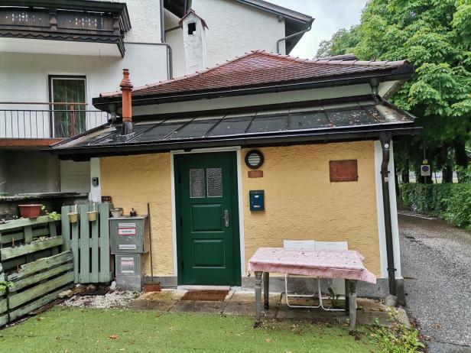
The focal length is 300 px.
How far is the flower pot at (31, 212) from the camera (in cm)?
468.0
